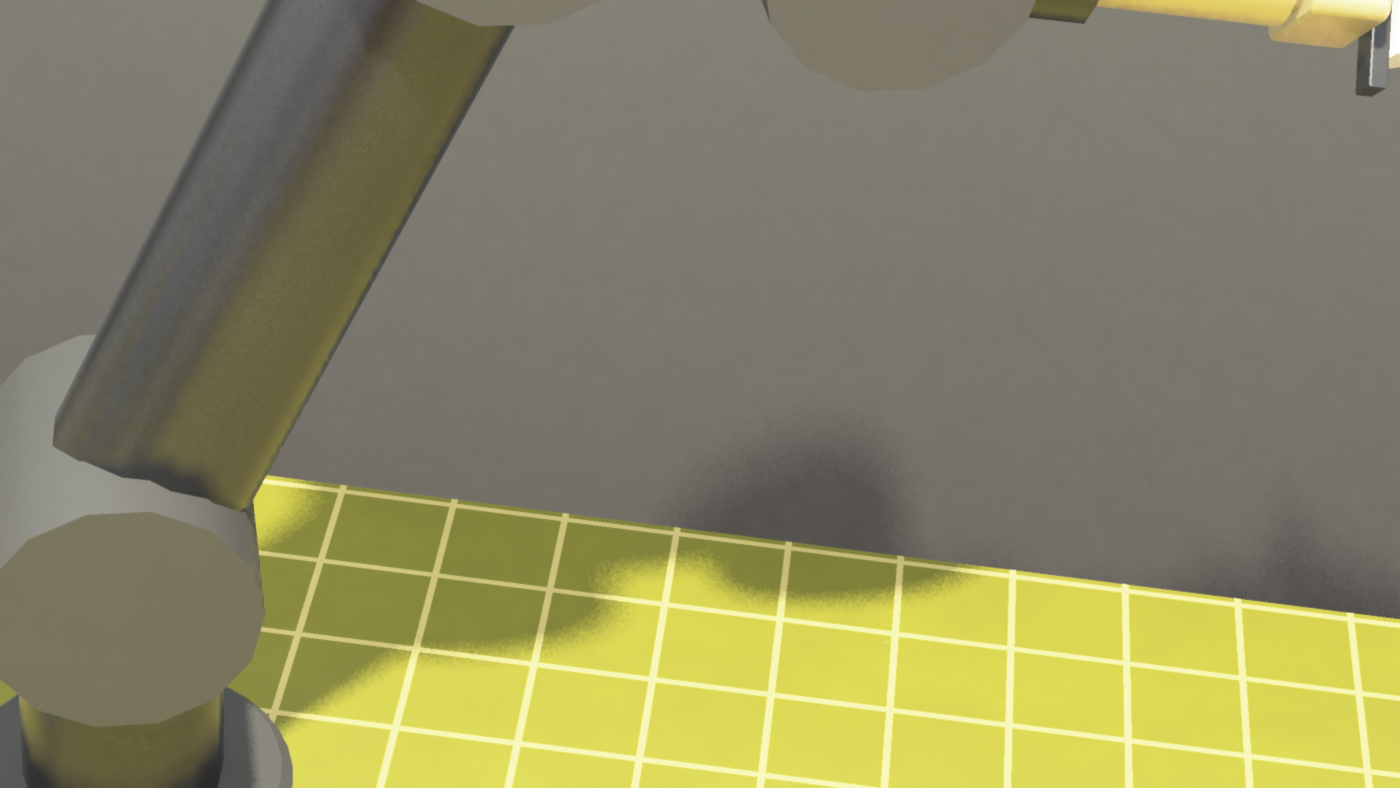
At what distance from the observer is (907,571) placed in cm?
129.3

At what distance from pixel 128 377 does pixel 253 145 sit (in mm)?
91

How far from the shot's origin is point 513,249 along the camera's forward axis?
1.452 m

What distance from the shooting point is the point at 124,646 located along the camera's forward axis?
1.018 meters

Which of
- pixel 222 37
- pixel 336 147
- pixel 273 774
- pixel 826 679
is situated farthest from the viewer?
pixel 222 37

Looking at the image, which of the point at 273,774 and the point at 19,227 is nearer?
the point at 273,774

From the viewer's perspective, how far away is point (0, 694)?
1187 millimetres

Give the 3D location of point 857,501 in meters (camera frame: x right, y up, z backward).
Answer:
(0.074, -0.050, -1.516)

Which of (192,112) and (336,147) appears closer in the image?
(336,147)

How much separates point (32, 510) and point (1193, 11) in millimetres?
392

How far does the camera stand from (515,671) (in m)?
1.223

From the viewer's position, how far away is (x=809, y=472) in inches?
59.39

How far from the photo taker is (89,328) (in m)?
1.500

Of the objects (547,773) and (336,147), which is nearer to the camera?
(336,147)

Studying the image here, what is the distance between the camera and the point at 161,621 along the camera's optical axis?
101.5 centimetres

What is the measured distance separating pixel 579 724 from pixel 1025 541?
14.91 inches

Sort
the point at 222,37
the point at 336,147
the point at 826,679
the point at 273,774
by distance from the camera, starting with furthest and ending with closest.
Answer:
the point at 222,37, the point at 826,679, the point at 273,774, the point at 336,147

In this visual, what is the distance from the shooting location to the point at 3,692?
3.899 feet

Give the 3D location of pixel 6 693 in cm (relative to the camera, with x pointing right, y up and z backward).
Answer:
(-25.5, -11.0, -118.8)

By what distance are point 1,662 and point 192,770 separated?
9.5 cm

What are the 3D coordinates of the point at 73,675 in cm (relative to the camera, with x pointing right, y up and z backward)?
(-19.8, -8.9, -102.1)

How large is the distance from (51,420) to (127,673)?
84 mm

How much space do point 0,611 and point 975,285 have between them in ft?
1.861
